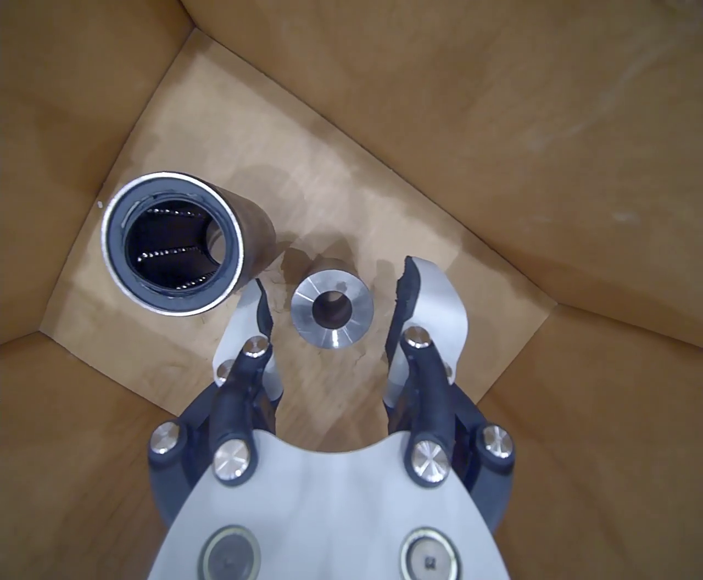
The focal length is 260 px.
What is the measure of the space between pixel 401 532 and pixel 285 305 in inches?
5.20

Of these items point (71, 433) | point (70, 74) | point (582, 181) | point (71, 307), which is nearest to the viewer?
point (582, 181)

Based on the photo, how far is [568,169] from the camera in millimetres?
69

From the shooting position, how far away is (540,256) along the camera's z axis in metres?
0.13

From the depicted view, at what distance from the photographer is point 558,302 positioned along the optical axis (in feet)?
0.56

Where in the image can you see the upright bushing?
(332,315)

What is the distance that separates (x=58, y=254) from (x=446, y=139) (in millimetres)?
216

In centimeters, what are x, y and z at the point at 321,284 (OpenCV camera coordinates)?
(-0.9, 0.2, 11.3)

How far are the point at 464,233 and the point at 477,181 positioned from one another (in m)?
0.06

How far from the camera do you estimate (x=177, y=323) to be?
16.4cm

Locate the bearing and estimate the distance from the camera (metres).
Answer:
(173, 241), 0.112 metres

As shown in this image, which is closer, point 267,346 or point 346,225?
point 267,346

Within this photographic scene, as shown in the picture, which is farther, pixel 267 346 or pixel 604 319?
pixel 604 319

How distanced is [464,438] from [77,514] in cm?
16.6

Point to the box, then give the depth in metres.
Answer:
[494,138], 0.078 metres

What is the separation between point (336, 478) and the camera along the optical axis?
0.06 meters

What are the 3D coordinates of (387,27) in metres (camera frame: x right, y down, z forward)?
(0.012, -0.067, 0.065)

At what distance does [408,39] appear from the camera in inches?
2.53

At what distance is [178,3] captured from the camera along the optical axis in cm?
11.7

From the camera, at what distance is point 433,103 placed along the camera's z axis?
8.1 cm
